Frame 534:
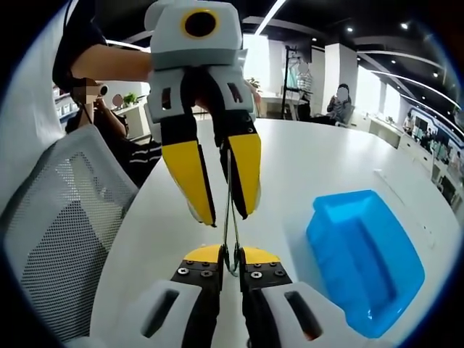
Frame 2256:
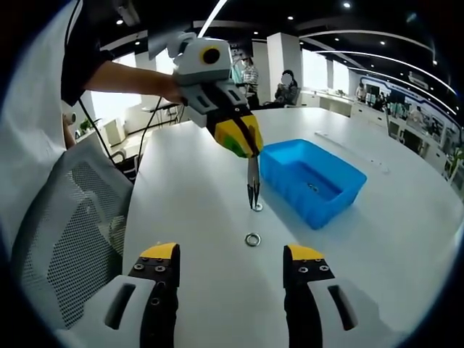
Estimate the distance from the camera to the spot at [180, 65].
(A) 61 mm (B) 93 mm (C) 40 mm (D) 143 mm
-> D
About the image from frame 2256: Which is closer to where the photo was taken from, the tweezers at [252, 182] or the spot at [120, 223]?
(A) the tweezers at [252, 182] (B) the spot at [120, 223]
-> A
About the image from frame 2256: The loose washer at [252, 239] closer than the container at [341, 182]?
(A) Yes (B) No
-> A
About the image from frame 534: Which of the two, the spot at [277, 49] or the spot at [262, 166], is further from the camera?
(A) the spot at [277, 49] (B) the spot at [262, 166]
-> A
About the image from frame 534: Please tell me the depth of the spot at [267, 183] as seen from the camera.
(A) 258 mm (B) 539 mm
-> A
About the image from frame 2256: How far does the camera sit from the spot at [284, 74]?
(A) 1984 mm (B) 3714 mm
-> A
